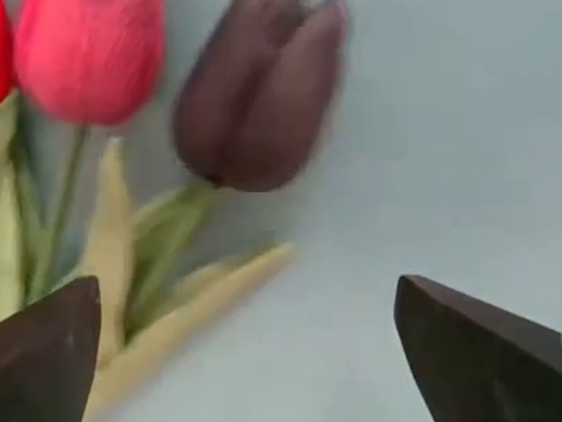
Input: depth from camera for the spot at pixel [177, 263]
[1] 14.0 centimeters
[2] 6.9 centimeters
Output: 1
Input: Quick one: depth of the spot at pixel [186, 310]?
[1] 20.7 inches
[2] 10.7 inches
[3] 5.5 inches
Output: 3
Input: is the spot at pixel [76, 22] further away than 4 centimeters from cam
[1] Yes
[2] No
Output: 1
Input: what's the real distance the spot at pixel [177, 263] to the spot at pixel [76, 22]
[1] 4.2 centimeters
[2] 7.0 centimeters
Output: 2
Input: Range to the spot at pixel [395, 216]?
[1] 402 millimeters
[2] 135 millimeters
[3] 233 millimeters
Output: 2
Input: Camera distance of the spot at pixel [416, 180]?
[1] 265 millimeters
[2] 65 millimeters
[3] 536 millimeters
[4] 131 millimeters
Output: 4
